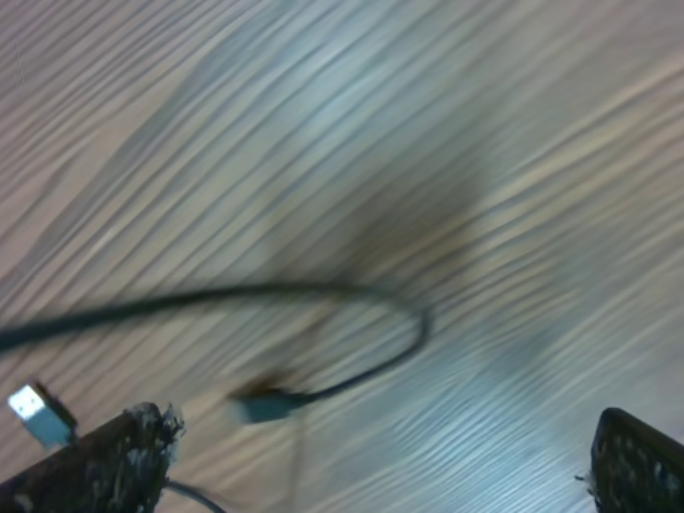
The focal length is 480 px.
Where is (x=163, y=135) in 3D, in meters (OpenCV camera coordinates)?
(-0.079, -0.054, 0.223)

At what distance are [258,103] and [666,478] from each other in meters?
0.200

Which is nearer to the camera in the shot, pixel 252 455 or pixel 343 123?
pixel 343 123

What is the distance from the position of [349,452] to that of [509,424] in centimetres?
8.3

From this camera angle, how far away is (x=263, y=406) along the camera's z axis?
244 millimetres

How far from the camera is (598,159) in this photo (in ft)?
0.694

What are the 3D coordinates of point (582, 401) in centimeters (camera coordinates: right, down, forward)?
(12.3, 7.4, 23.3)

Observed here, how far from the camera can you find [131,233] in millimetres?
232

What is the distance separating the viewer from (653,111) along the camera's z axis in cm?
20.6

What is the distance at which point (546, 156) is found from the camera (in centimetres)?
21.3

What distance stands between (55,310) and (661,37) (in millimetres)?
307

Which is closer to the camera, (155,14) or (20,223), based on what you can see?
(155,14)

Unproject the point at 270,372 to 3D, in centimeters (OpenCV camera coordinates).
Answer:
(-3.4, 5.7, 24.0)

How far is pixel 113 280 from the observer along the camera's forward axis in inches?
9.32

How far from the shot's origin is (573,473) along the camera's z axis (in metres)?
0.241

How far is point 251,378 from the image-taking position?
24.2 centimetres

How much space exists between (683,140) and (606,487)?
0.190 m

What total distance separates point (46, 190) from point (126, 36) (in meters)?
0.078

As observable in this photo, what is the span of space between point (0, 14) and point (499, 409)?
0.289 m

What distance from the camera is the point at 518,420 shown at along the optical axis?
0.237 m

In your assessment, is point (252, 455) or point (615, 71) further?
point (252, 455)
